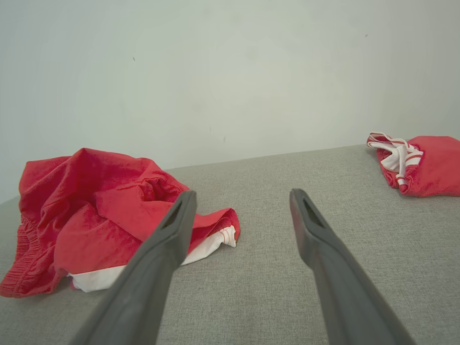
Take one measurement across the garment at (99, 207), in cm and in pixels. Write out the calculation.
Actual span ~ 16.1 cm
Edge pixels: (83, 290), (110, 152)
Span in the image = sqrt((110 - 83)**2 + (290 - 152)**2) = 141 px
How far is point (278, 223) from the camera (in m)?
0.28
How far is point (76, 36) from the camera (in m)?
0.57
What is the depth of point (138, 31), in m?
0.56
